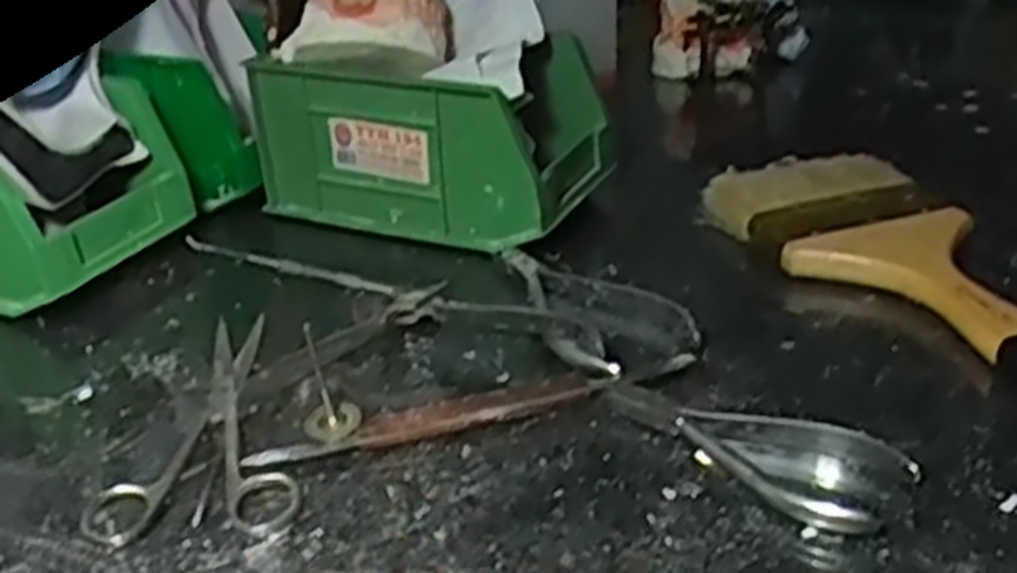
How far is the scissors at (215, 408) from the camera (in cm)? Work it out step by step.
Edges: (262, 313), (262, 536)
Real size parallel to the image plane ≈ 8.5 cm
Size in pixels = 536 − 313 = 223 px
Focal length ≈ 1090 px
Depth = focal length × real size ÷ size in pixels = 1090 × 8.5 ÷ 223 = 41.5 cm
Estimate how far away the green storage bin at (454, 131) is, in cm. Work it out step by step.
Edges: (260, 163), (611, 133)
Real size parallel to the image plane ≈ 18.8 cm
Size in pixels = √((611 − 260)² + (163 − 133)²) = 352 px
Depth = focal length × real size ÷ size in pixels = 1090 × 18.8 ÷ 352 = 58.2 cm
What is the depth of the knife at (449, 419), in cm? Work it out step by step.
Edges: (240, 461), (615, 380)
Real size parallel to the image plane ≈ 14.3 cm
Size in pixels = √((615 − 240)² + (461 − 380)²) = 384 px
Depth = focal length × real size ÷ size in pixels = 1090 × 14.3 ÷ 384 = 40.6 cm
